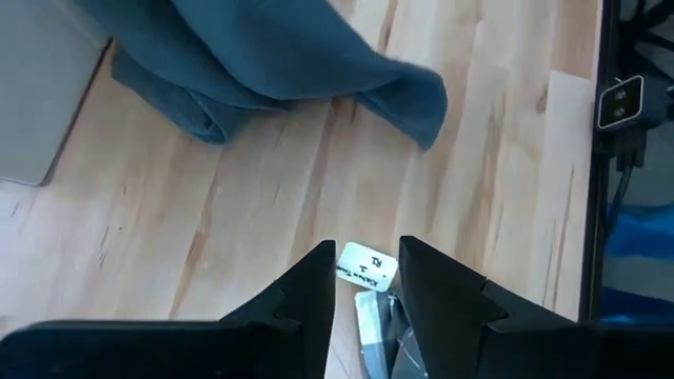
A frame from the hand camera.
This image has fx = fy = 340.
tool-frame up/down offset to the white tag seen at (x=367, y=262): 10.7 centimetres down
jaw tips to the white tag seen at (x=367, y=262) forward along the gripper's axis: 16.9 centimetres
